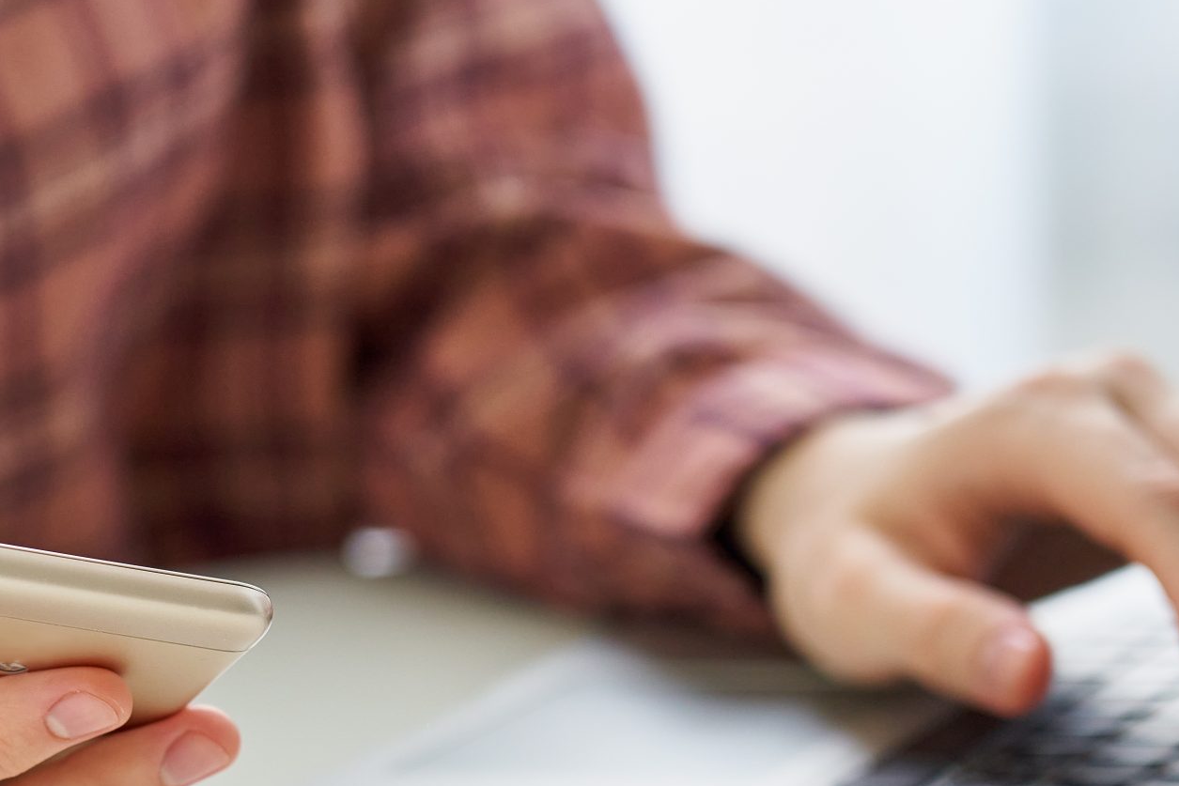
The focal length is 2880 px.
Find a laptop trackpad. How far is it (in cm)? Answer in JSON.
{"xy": [664, 719], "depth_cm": 61.1}
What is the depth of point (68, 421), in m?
0.790
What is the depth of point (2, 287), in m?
0.756
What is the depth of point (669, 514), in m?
0.705
